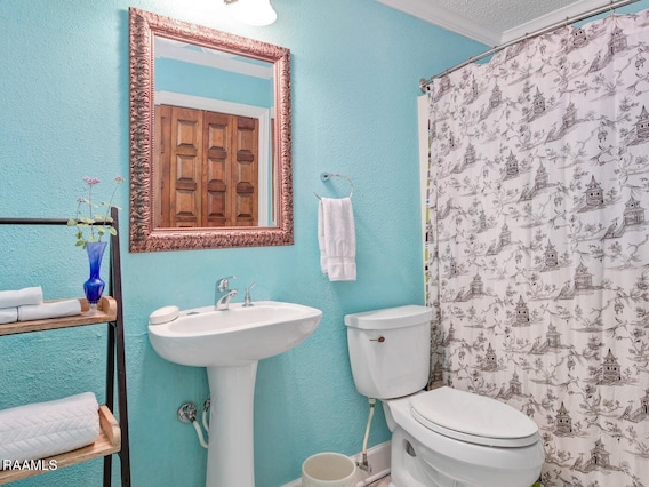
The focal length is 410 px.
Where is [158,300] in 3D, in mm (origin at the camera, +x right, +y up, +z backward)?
(-595, -203, -1449)

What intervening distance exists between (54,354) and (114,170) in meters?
0.62

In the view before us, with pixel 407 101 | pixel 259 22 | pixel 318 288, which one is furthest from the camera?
pixel 407 101

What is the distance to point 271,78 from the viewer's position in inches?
67.5

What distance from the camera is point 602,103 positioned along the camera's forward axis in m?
1.52

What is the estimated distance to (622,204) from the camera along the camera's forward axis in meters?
1.47

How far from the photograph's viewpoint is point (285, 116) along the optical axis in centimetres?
172

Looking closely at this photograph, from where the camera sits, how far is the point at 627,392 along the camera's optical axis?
145cm

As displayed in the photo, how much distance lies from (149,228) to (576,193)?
161 cm

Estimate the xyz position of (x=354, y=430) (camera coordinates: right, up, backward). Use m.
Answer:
(0.15, -0.90, -1.96)

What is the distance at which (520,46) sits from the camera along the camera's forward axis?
176 cm

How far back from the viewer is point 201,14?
60.7 inches

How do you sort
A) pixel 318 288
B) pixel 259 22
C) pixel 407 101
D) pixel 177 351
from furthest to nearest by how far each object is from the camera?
pixel 407 101
pixel 318 288
pixel 259 22
pixel 177 351

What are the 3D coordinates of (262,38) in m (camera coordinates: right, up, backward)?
(-0.26, 0.85, -1.69)

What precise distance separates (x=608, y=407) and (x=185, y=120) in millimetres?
1897

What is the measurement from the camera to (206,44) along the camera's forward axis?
1547mm

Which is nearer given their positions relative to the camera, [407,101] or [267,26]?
[267,26]

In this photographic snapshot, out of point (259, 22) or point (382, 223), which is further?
point (382, 223)

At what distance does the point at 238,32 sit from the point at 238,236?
2.68 ft

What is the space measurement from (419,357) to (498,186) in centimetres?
86

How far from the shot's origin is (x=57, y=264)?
1283 millimetres

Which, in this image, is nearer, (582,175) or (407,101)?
(582,175)

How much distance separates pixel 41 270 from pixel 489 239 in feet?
5.77
